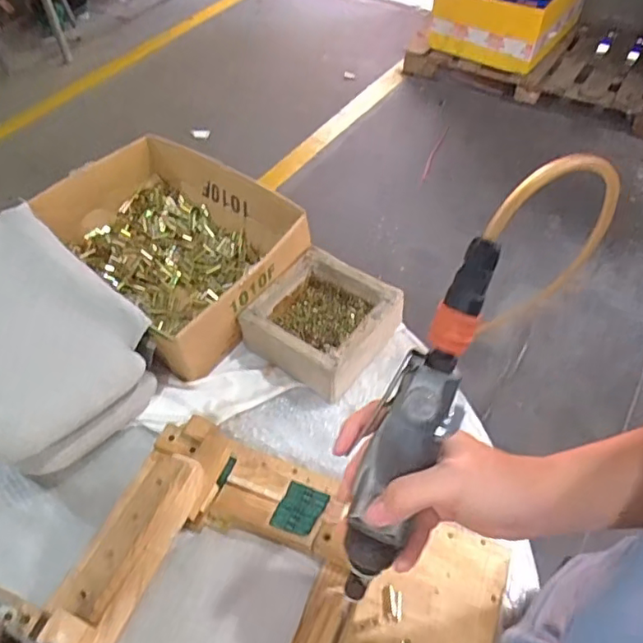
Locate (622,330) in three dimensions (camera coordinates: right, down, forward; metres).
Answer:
(0.908, 0.029, 1.727)

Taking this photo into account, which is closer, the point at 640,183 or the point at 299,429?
the point at 299,429

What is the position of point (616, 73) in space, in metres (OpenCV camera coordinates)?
(1.162, -0.978, 2.253)

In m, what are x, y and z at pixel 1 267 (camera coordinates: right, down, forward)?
(-0.452, -0.076, 0.806)

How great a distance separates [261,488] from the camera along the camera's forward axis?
2.108ft

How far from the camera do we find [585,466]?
39.0cm

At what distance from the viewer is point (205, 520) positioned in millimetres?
639

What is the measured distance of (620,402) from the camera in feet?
5.07

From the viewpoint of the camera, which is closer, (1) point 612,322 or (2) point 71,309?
(2) point 71,309

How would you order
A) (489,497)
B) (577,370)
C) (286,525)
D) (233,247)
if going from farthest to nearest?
(577,370), (233,247), (286,525), (489,497)

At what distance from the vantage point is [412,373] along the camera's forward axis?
381mm

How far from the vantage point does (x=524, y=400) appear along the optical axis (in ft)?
5.13

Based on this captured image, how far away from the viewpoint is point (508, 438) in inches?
58.35

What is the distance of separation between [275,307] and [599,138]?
2.00 meters

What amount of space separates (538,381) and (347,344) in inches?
41.08

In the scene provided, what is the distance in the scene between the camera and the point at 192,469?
0.59 m

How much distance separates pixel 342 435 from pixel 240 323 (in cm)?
40.4

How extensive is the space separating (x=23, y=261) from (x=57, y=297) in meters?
0.10

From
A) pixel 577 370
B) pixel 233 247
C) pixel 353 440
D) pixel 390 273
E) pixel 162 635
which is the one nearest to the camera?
pixel 353 440

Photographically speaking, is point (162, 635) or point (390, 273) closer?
point (162, 635)

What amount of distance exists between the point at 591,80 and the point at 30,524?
245.8 centimetres

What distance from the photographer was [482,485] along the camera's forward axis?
0.38 m

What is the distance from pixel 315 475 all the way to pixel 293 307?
10.42 inches
